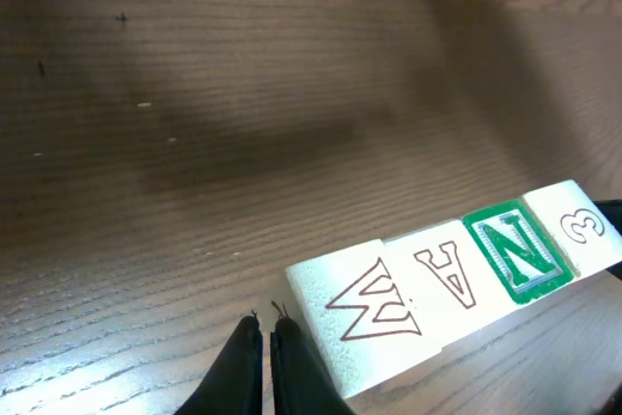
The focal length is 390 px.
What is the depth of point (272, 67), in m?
0.192
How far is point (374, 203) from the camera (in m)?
0.227
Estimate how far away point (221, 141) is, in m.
0.177
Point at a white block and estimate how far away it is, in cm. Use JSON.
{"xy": [376, 339], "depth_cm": 8.4}
